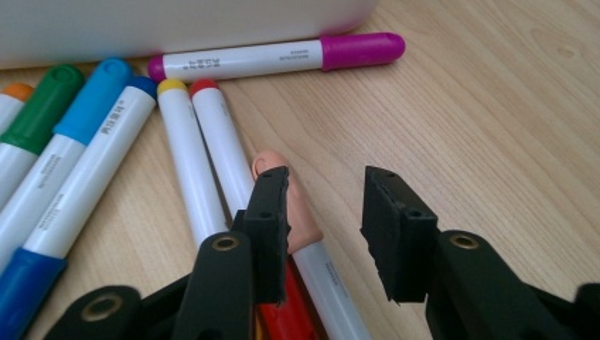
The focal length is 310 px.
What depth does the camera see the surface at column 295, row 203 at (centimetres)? 13.3 centimetres
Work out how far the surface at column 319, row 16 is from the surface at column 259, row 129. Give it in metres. 0.063 metres
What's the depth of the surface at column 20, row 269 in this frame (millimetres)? 117 millimetres
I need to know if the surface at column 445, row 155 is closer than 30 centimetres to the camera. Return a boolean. true
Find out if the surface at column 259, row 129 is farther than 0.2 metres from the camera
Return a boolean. false
